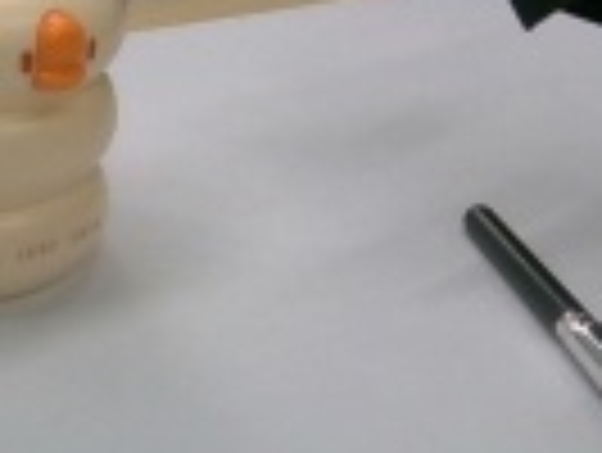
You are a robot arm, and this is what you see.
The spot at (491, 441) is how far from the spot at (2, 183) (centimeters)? About 15.3 centimeters, straight-line.
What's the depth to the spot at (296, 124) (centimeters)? It's 45.9 centimeters away.
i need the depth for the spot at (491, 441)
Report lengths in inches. It's about 11.3 inches away.
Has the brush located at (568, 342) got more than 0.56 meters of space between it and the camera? No
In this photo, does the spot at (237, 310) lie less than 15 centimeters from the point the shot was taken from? No
